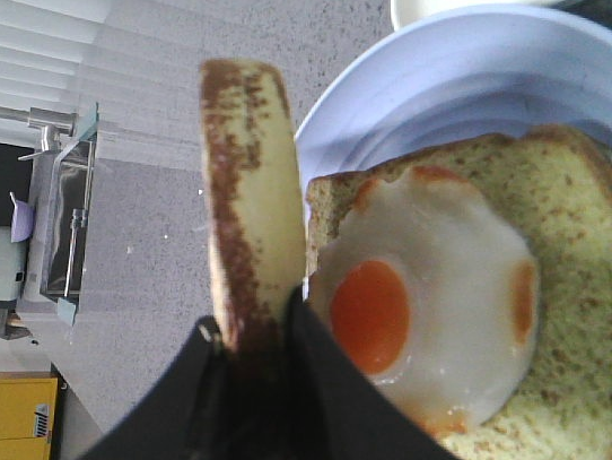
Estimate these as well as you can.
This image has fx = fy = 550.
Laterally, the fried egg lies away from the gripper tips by 5.2 cm to the right.
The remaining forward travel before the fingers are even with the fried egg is 5.6 cm.
